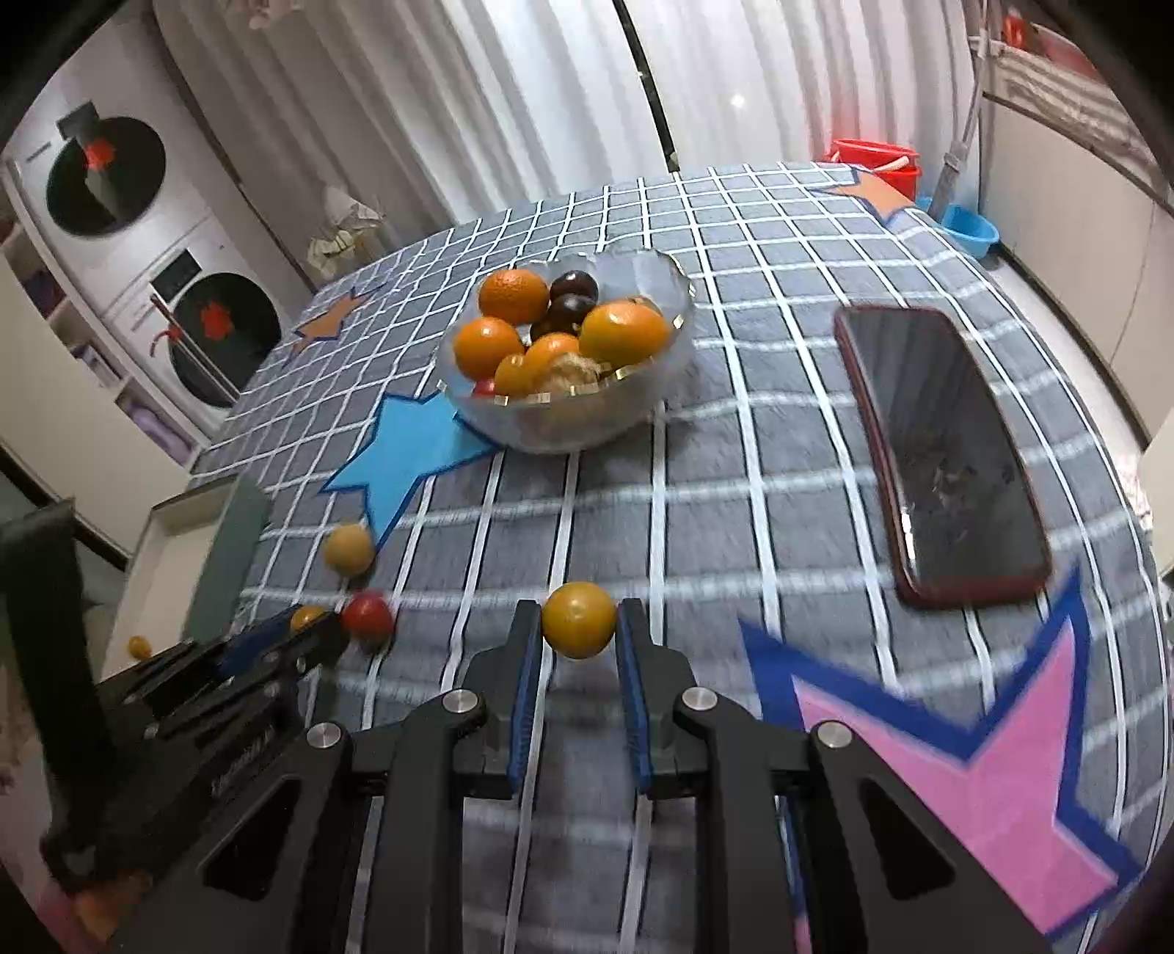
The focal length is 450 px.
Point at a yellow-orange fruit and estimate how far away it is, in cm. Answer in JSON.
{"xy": [578, 618], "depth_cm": 11.1}
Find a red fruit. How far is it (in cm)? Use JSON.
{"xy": [367, 615], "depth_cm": 16.9}
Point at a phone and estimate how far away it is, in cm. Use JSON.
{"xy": [943, 456], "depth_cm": 13.6}
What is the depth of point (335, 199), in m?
1.075
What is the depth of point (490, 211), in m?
1.320
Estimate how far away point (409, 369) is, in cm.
30.3
